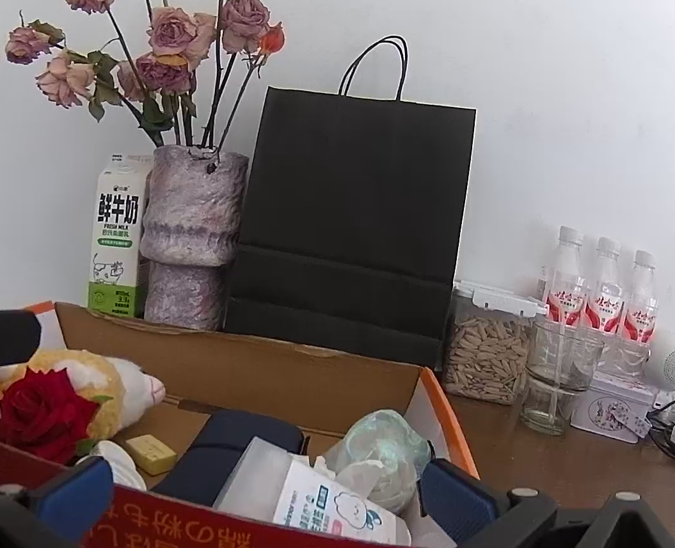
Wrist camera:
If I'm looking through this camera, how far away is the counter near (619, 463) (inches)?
15.9 inches
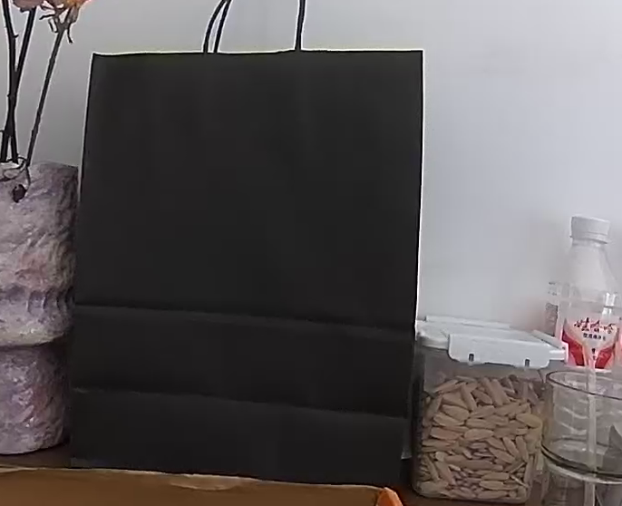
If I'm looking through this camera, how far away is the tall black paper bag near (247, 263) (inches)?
19.0 inches
